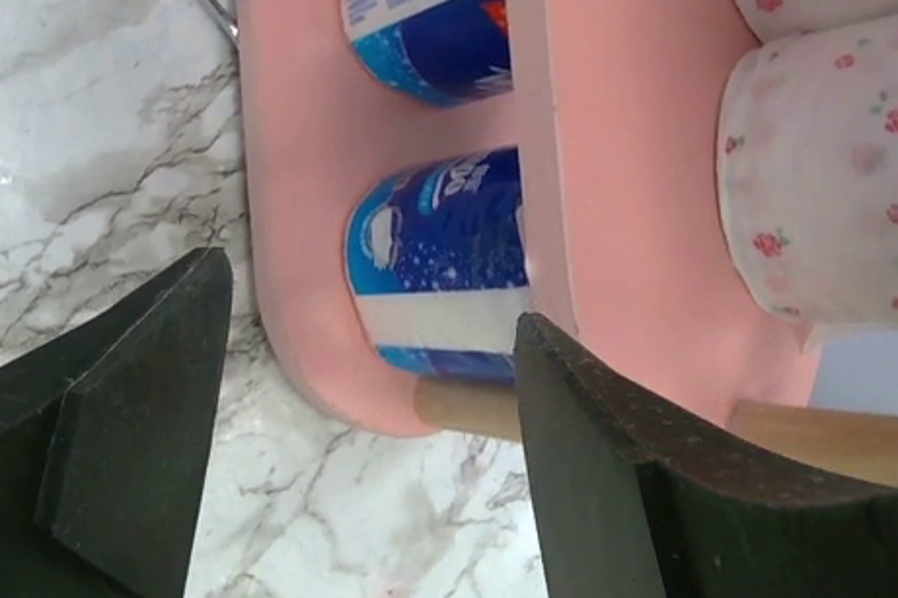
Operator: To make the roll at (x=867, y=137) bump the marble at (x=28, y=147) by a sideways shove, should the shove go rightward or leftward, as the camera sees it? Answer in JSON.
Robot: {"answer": "leftward"}
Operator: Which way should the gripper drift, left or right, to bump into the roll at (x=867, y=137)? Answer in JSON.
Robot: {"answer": "right"}
